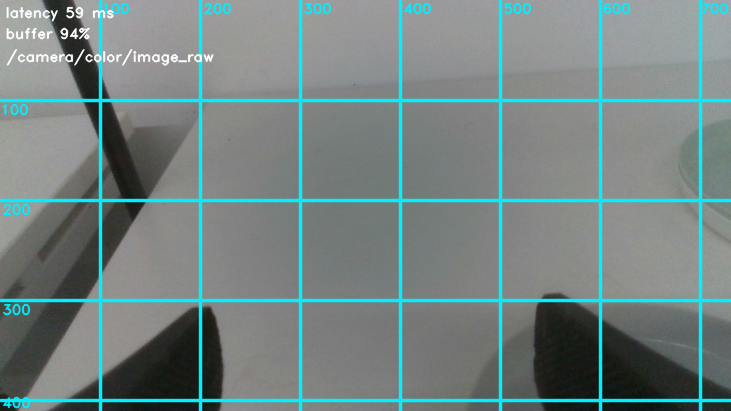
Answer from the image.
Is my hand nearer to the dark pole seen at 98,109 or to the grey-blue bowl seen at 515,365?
grey-blue bowl
